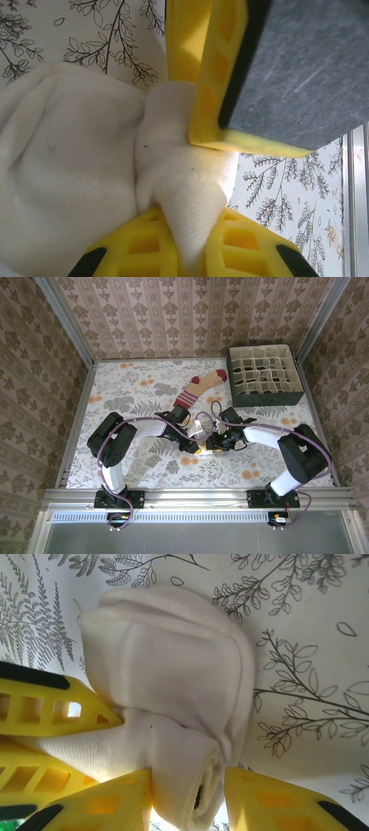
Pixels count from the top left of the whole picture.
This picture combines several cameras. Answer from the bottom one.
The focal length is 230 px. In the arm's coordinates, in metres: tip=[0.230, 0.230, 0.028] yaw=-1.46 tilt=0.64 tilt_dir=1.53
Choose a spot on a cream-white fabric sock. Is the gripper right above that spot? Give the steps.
Cream-white fabric sock: at (172, 669)
Spot straight below the gripper: (189, 778)
Error right in the picture ≈ -0.013 m
Error up in the picture ≈ 0.043 m
Picture right, in the arm's axes = (cos(yaw), sin(yaw)) = (cos(-1.46), sin(-1.46)) = (0.111, -0.994)
Picture up, in the arm's axes = (-sin(yaw), cos(yaw)) = (0.994, 0.111)
Move = error right × picture right + error up × picture up = -0.013 × (0.111, -0.994) + 0.043 × (0.994, 0.111) = (0.041, 0.018) m
New position = tip + move = (0.230, 0.230) + (0.041, 0.018) = (0.271, 0.248) m
Length of the move = √(0.041² + 0.018²) = 0.045 m
Lined up (within 0.02 m)? 0.045 ≥ 0.02, so no
